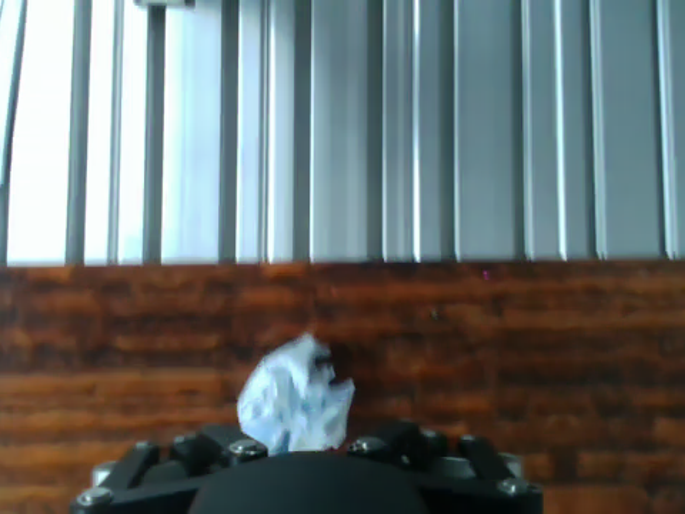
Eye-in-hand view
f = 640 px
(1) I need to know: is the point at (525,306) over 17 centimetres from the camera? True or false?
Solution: True.
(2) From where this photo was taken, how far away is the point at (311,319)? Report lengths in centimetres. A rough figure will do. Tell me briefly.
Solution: The point at (311,319) lies at roughly 34 centimetres from the camera.
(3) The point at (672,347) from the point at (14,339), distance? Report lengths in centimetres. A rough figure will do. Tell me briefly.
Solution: The straight-line distance between the point at (672,347) and the point at (14,339) is 35 centimetres.
